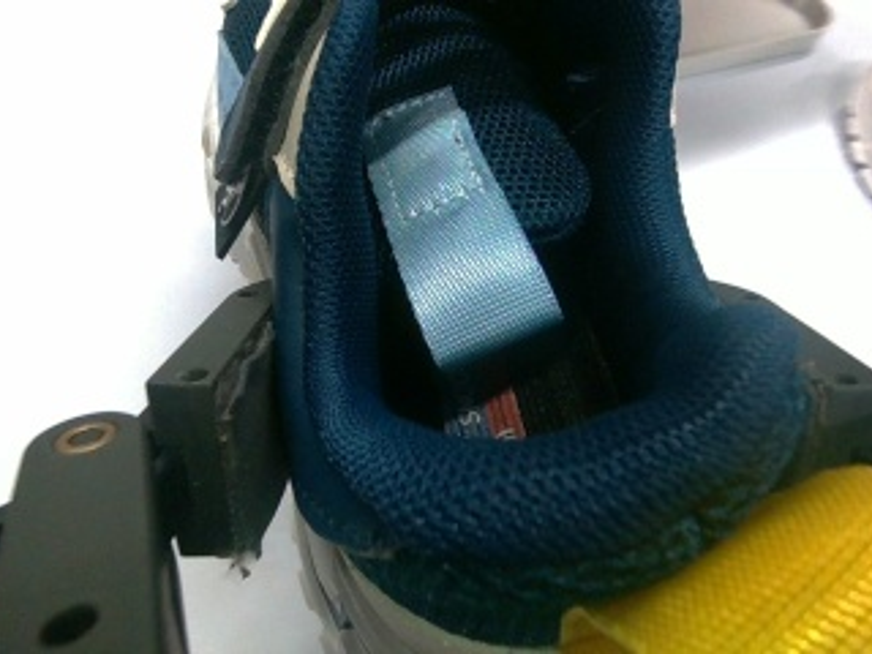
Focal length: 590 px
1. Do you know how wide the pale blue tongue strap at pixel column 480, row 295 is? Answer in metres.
0.017 m
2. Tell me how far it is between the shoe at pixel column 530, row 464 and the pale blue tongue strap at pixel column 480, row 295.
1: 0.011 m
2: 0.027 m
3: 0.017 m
2
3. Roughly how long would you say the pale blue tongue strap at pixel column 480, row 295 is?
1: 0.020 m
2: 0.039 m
2
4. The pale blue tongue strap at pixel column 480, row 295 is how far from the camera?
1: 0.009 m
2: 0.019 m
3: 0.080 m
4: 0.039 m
3
